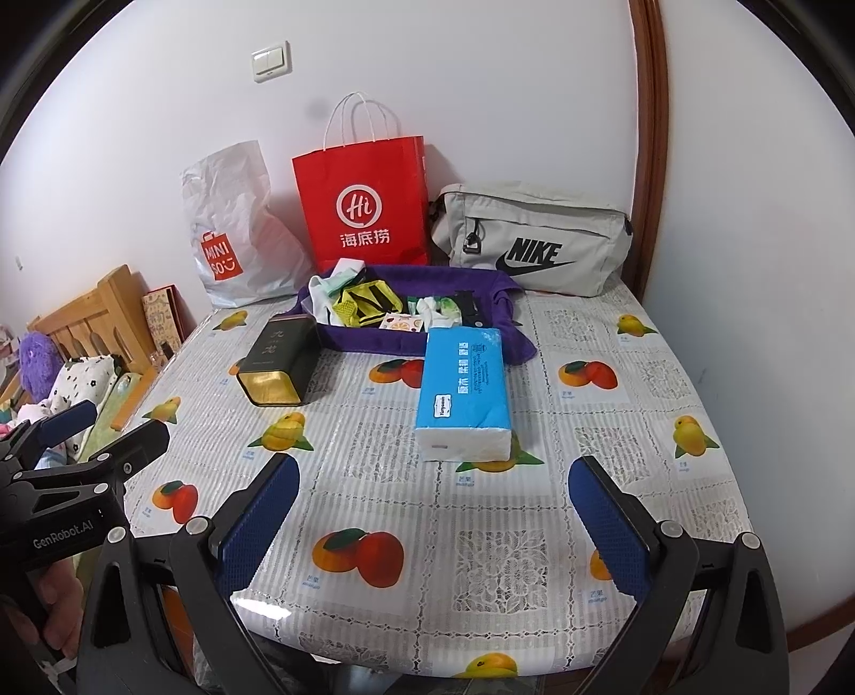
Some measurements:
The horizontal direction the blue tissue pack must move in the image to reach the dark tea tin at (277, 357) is left.
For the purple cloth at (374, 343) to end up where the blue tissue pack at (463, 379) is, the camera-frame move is 11.2 centimetres right, 4.4 centimetres down and 12.4 centimetres back.
